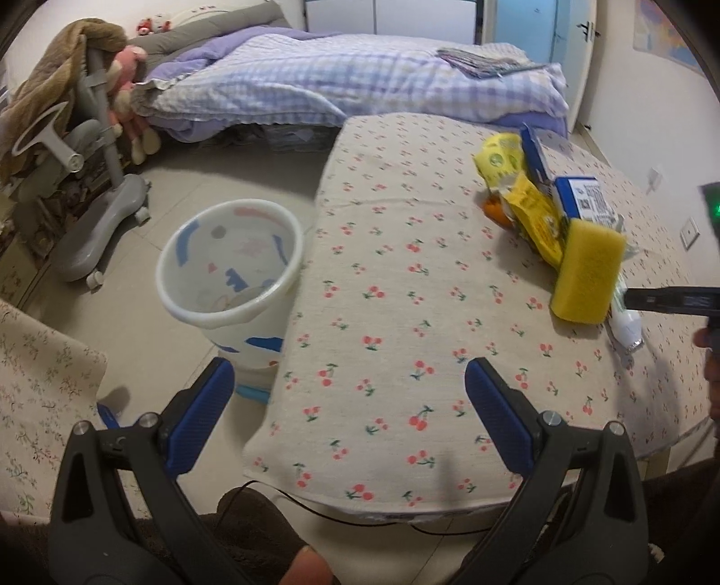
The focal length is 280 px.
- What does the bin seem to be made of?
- The bin seems to be made of plastic.
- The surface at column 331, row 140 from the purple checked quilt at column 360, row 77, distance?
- Just about 48.2 cm.
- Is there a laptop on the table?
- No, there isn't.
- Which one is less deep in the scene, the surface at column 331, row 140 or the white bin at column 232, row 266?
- Closer: the white bin at column 232, row 266
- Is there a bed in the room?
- Yes, there is a bed at the back of the room.
